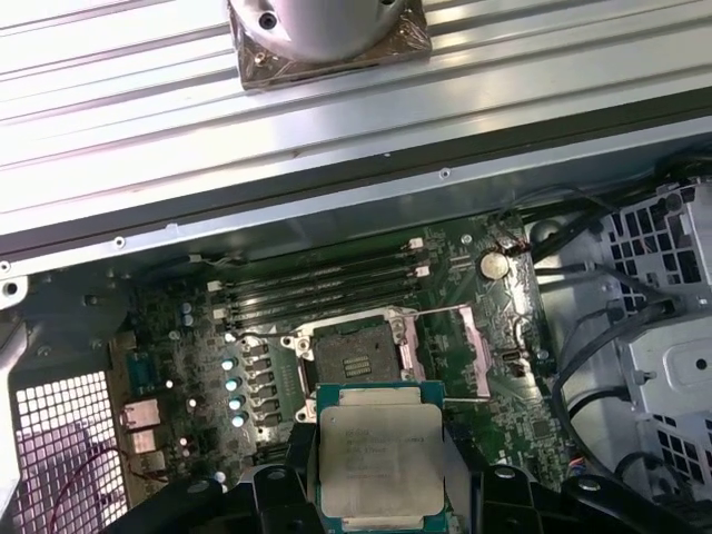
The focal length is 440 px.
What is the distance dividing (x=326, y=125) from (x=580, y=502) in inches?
12.43

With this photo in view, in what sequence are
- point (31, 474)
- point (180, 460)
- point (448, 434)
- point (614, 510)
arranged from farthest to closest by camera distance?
1. point (180, 460)
2. point (31, 474)
3. point (448, 434)
4. point (614, 510)

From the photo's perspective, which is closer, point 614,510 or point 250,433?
point 614,510

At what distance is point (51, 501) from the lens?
225 mm

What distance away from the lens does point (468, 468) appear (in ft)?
0.387

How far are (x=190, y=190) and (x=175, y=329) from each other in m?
0.111

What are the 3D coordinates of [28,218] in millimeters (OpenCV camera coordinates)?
(-261, -43, 351)

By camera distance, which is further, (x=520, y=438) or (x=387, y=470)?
(x=520, y=438)

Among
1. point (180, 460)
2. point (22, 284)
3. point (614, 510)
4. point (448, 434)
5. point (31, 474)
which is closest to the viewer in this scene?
point (614, 510)

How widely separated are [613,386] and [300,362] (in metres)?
0.235

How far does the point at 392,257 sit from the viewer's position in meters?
0.325

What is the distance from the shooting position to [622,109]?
181 mm

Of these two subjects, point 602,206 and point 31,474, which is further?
point 602,206

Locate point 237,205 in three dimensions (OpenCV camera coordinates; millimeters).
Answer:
(-48, -28, 183)

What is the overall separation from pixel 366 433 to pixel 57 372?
0.194 metres

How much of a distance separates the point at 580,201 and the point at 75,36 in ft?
1.420

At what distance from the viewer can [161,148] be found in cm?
35.7

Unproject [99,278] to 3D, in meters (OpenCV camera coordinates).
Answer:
(-0.147, 0.004, 0.253)

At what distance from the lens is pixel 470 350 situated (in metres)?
0.322

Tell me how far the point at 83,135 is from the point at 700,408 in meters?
0.465

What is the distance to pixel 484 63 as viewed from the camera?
35.5 cm

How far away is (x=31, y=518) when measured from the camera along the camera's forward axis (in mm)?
211

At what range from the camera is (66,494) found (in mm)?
235
